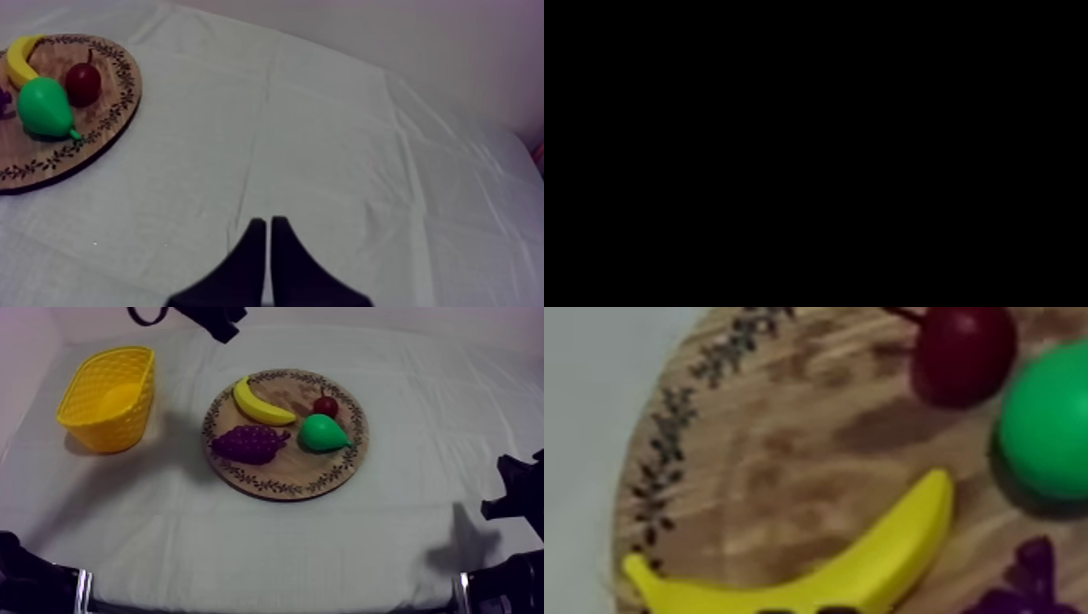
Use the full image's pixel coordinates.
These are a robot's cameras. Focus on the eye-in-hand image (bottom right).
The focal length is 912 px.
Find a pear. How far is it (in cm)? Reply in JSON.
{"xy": [1079, 415], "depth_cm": 36.1}
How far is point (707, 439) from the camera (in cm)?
46.1
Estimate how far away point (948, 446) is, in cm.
43.4
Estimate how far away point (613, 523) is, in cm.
45.7
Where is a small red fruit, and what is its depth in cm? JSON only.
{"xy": [960, 343], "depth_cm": 40.3}
